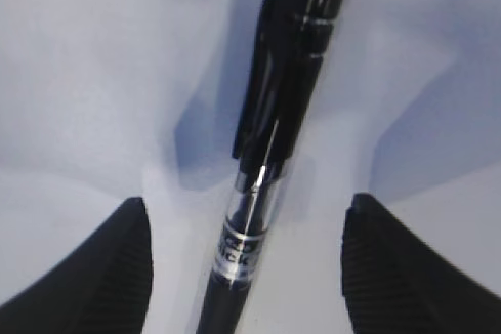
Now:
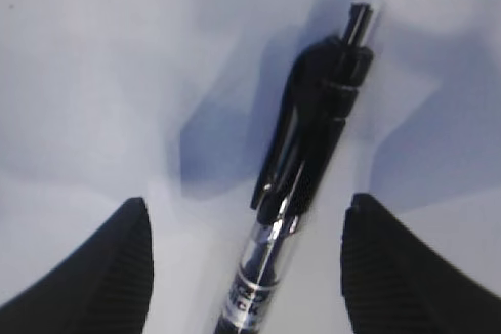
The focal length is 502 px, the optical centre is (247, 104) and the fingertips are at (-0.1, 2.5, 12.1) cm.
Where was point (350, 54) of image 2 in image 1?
out of view
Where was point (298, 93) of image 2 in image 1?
[270, 33]
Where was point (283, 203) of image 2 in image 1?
[264, 148]
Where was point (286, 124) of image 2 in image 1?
[262, 67]
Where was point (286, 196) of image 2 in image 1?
[267, 140]
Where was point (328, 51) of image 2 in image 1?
out of view
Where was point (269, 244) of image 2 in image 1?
[254, 192]
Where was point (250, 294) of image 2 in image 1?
[238, 245]
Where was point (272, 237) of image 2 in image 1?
[256, 184]
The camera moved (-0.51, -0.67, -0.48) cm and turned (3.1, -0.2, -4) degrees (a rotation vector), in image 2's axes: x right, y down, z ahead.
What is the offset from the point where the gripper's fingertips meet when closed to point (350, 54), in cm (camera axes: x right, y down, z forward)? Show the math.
Same point in image 1: out of view, so can't triangulate
Depth ≈ 10.7 cm
Right of the camera = (x - centre x) · depth / focal length = (350 - 247) · 10.7 / 502 = 2.2 cm
Down from the camera = (y - centre y) · depth / focal length = (54 - 104) · 10.7 / 502 = -1.1 cm
Offset = (right, down, depth) - fingertips = (2.2, -1.1, 10.7) - (-0.1, 2.5, 12.1) = (2.3, -3.6, -1.4) cm
Between the fingers? no
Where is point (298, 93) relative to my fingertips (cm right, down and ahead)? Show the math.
Same point in image 1: (270, 33)
Lens distortion: small
Without the rotation = (270, 33) rotated by (-3.1, 0.2, 4) degrees = (276, 62)
Parallax in y = 62 - 93 = -31 px
Pixels from centre = 62 - 104 = -42 px
Depth = (focal length · move down - pixels from centre · move ahead) / parallax = (502 · (-0.67) - (-42) · (-0.48)) / (-31) = (-336.34 - 20.16) / (-31) = -356.5 / (-31) = 11.5 cm
Right of the camera = (x - centre x) · depth / focal length = (298 - 247) · 11.5 / 502 = 1.2 cm
Down from the camera = (y - centre y) · depth / focal length = (93 - 104) · 11.5 / 502 = -0.3 cm
Offset = (right, down, depth) - fingertips = (1.2, -0.3, 11.5) - (-0.1, 2.5, 12.1) = (1.3, -2.8, -0.6) cm
Between the fingers? no
